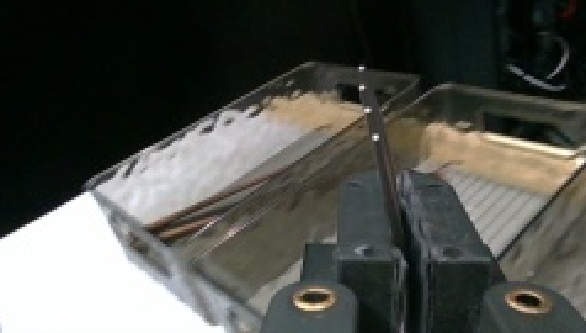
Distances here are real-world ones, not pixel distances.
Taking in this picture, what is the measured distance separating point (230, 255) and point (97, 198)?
146 millimetres

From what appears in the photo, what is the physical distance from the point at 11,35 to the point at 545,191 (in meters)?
0.957

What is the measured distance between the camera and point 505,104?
0.400 meters

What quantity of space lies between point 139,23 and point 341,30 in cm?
59.3

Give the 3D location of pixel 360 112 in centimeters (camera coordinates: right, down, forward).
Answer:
(7.0, -5.5, 54.5)

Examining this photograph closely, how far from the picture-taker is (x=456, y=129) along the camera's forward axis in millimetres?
447

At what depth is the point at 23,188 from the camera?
1067mm

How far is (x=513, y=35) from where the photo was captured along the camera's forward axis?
1523 mm

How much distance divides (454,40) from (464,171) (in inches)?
41.43

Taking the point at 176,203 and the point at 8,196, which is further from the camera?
the point at 8,196

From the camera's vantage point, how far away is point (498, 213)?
0.396m

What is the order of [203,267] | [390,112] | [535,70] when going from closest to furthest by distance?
[203,267] → [390,112] → [535,70]

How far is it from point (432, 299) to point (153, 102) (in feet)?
3.906

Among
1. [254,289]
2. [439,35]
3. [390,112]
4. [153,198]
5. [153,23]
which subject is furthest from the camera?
[439,35]

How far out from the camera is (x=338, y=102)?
56.6 centimetres

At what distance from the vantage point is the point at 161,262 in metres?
0.387

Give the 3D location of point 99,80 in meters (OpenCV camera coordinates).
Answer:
(-0.388, -0.174, 1.119)

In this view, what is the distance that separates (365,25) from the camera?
60.11 inches

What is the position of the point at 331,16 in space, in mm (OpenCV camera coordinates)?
(109, -415, 1481)

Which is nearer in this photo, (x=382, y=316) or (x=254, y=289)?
(x=382, y=316)

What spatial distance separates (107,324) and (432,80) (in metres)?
1.268

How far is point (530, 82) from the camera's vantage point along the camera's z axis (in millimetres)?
1488

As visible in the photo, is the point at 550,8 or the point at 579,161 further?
the point at 550,8
